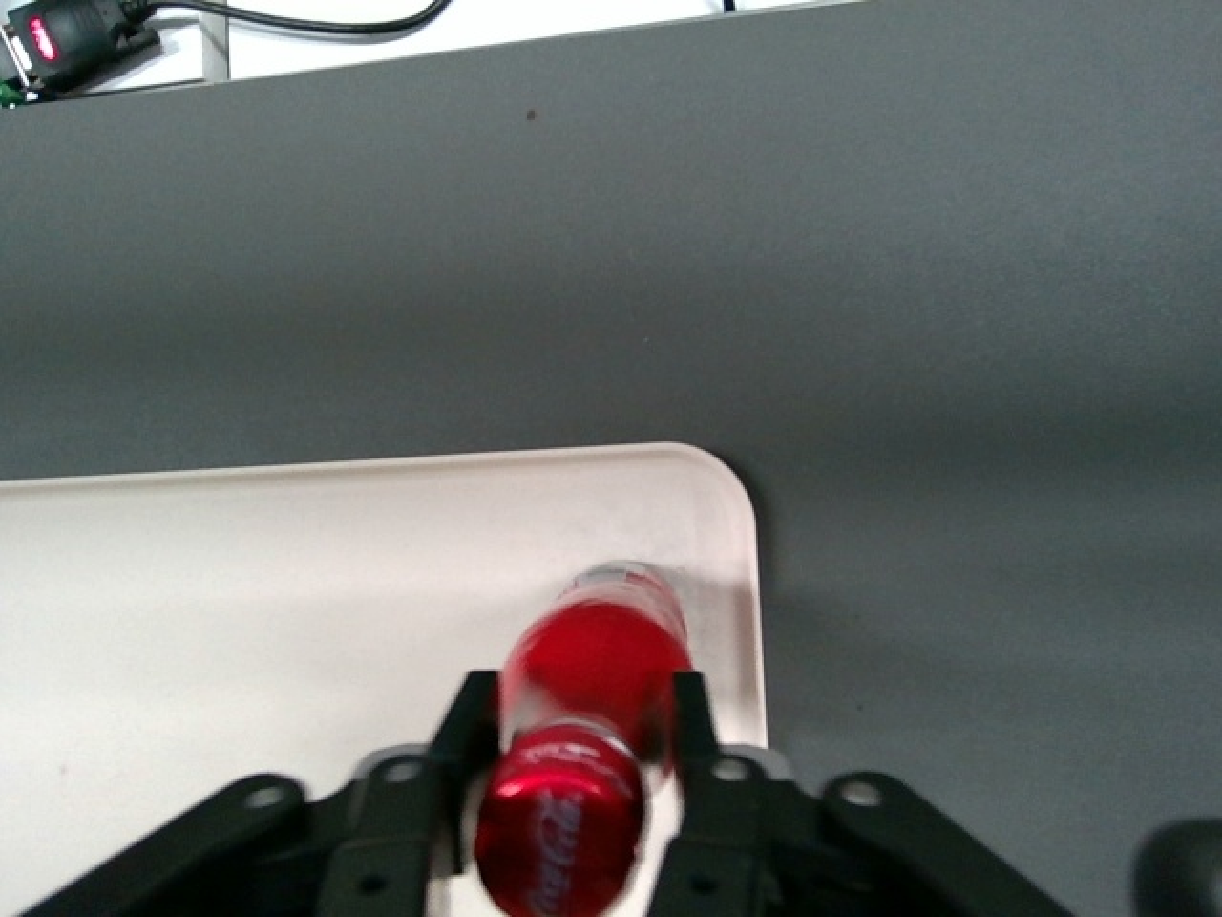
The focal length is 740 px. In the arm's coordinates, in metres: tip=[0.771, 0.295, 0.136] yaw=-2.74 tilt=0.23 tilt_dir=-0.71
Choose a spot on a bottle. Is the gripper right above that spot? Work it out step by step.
Bottle: pixel (583, 717)
Spot straight below the gripper: (573, 712)
Offset right in the picture ~ 0.006 m
Offset up in the picture ~ 0.006 m
Picture right, in the arm's axes = (cos(yaw), sin(yaw)) = (cos(-2.74), sin(-2.74)) = (-0.920, -0.391)
Picture up, in the arm's axes = (-sin(yaw), cos(yaw)) = (0.391, -0.920)
Move = offset right * picture right + offset up * picture up = 0.006 * (-0.920, -0.391) + 0.006 * (0.391, -0.920) = (-0.003, -0.008) m
Target = tip + move = (0.771, 0.295) + (-0.003, -0.008) = (0.768, 0.287) m
Length of the move = sqrt((-0.003)**2 + (-0.008)**2) = 0.009 m
Lined up (within 0.02 m)? 0.009 < 0.02, so yes
